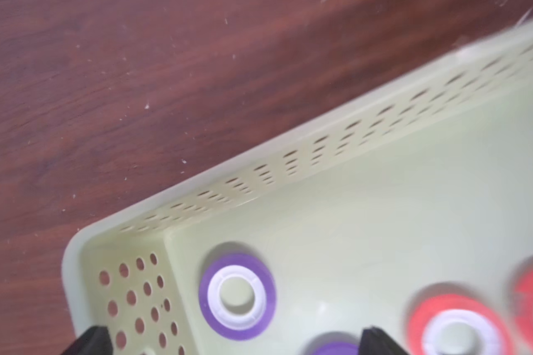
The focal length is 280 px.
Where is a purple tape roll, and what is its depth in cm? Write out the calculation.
Location: (234, 265)
Edges: (198, 296), (276, 296)
Span in the image = 276 - 198 = 78 px
Actual span ≈ 5.2 cm
Depth = focal length · actual span / span in the image = 280 · 5.2 / 78 = 18.7 cm
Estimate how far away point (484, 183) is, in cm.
17.4
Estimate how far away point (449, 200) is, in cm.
17.7
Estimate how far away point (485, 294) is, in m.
0.169
